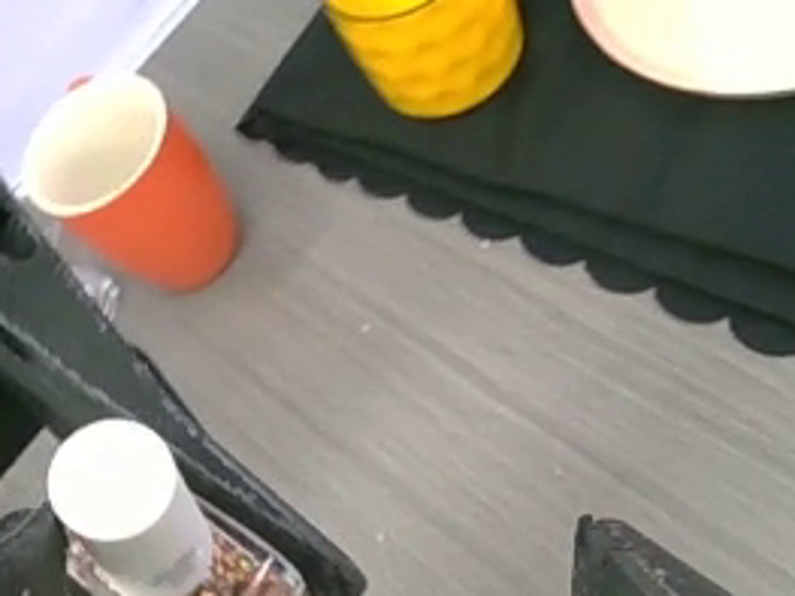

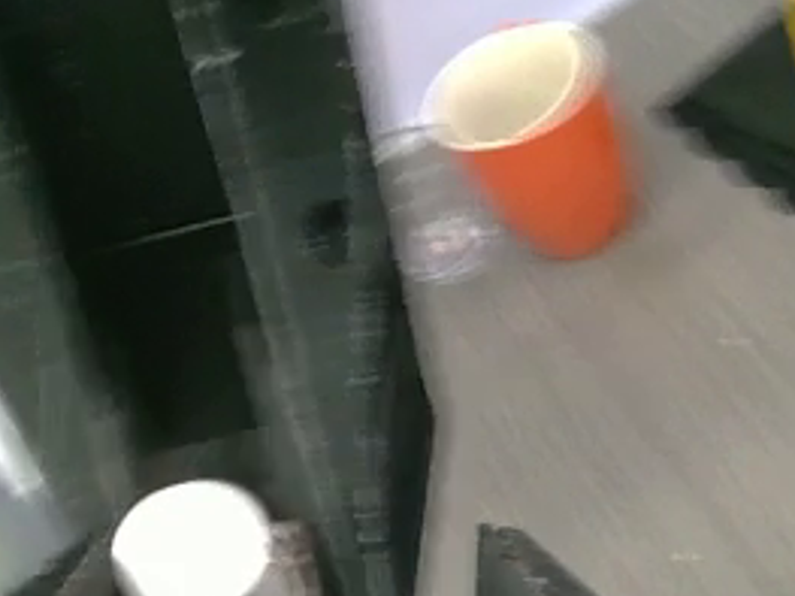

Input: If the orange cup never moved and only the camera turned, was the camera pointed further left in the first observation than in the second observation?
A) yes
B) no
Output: B
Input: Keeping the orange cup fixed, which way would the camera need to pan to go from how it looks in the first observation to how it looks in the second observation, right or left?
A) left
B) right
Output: A
